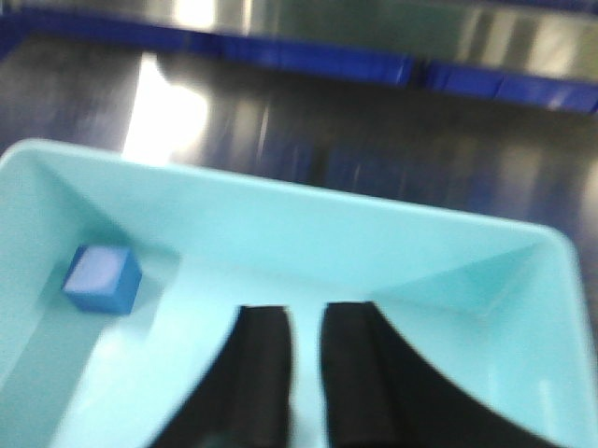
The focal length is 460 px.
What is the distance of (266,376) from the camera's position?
0.264 feet

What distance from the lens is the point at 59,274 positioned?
324mm

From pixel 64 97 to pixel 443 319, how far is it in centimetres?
42.4

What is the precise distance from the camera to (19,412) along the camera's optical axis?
0.29 meters

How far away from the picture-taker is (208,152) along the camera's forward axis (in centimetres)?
43.7

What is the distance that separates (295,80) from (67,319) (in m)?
0.33

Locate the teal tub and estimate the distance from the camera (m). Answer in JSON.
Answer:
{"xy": [280, 228], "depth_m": 0.292}

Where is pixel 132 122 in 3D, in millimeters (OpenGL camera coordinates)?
(-165, 85, -460)

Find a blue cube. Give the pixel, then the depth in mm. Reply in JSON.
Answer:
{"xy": [104, 277], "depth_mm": 309}

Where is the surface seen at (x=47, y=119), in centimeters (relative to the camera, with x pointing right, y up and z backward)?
(-24.8, 8.7, -45.9)

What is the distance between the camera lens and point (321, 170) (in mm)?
428

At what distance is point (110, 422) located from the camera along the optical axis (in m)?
0.29

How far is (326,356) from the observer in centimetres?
8.9

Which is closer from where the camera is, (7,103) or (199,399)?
(199,399)

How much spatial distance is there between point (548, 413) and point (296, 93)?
14.61 inches

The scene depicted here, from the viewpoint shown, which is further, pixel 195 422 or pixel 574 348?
pixel 574 348

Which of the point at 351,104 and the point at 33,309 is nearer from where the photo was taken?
the point at 33,309

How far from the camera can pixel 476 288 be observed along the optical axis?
0.31m

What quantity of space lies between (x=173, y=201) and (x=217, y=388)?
22.9cm
